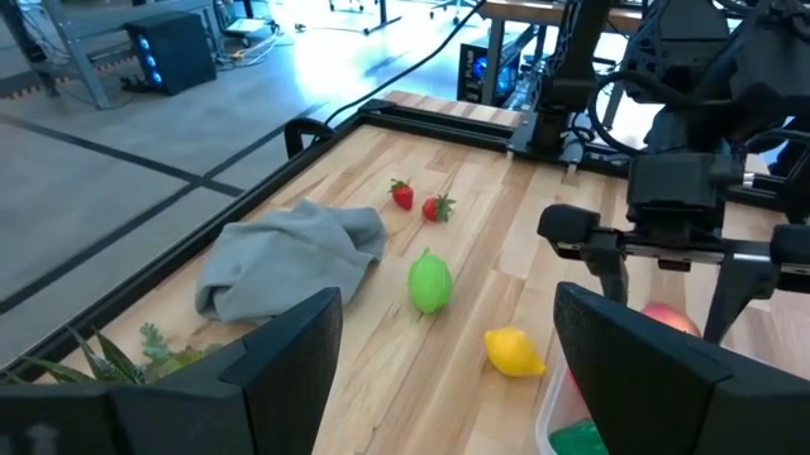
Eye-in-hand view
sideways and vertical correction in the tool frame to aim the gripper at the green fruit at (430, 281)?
right by 1.2 cm; down by 14.6 cm

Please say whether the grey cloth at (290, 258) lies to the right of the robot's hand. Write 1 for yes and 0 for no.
0

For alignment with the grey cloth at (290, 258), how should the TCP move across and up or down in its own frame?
left by 14.3 cm; down by 12.8 cm

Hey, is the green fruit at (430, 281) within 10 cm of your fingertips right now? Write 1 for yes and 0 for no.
0

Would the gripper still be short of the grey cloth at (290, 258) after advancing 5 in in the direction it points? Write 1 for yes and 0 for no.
1

